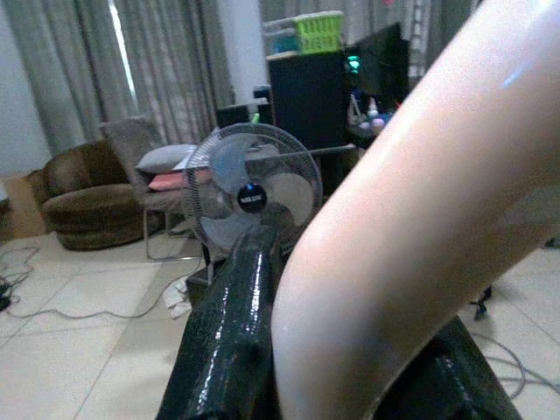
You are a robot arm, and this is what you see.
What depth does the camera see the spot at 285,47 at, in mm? The depth is 1206 mm.
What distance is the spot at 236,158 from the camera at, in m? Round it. 1.03 m from the camera.
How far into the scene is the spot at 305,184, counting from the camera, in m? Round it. Close to 1.05 m.
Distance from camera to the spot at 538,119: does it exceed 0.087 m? Nope
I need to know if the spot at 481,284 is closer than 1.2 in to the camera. Nope
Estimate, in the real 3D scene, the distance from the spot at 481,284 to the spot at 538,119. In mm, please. Approximately 32 mm.
